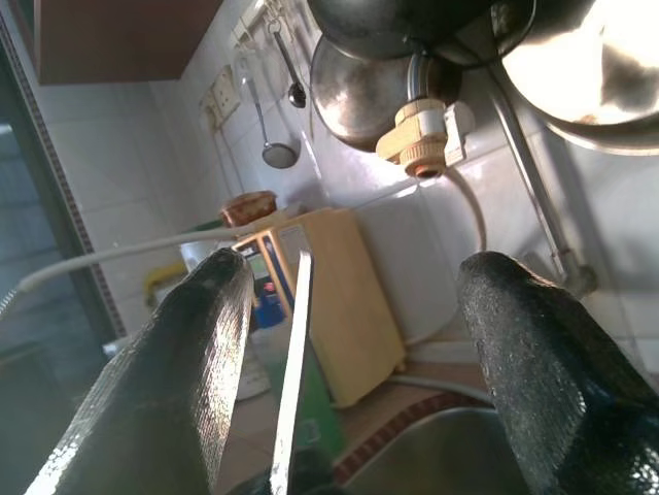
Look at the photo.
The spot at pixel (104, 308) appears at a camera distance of 997mm.
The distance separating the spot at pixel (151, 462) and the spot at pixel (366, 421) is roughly 536mm.
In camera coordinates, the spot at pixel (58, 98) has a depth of 995mm.
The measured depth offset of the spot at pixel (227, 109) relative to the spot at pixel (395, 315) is 180mm.
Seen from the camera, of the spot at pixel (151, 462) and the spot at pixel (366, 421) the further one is the spot at pixel (366, 421).
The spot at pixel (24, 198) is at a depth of 990mm.
